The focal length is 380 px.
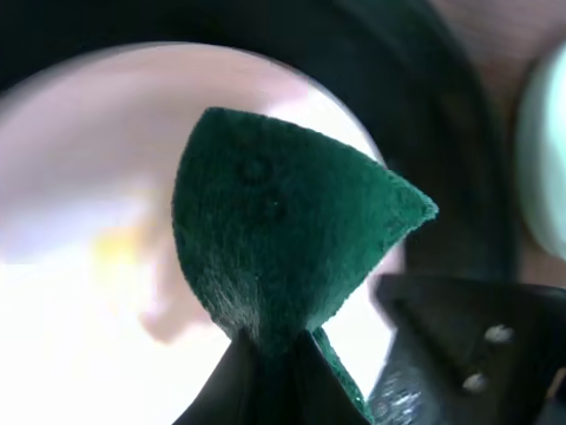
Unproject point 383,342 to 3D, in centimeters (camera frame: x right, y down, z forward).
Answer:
(5.8, 7.5, 22.1)

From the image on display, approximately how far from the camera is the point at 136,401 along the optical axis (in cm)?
15.0

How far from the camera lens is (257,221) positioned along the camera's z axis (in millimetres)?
83

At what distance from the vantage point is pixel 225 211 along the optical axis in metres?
0.087

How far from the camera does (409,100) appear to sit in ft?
0.718

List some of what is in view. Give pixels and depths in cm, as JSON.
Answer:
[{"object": "plate", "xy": [33, 236], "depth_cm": 12.6}, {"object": "sponge", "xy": [282, 224], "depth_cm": 8.3}]

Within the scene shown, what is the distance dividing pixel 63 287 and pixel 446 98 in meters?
0.226

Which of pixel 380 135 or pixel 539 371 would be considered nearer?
pixel 539 371

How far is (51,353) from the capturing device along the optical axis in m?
0.133

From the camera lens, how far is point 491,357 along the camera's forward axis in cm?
14.6

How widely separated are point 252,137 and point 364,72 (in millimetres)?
134

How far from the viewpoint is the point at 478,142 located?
0.835ft

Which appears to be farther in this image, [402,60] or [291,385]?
[402,60]

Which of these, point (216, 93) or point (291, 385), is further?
point (216, 93)

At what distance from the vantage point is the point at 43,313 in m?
0.130

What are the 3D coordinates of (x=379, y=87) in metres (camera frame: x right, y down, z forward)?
(0.051, -0.066, 0.205)

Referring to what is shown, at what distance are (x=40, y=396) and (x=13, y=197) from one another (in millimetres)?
70

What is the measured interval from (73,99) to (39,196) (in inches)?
1.39
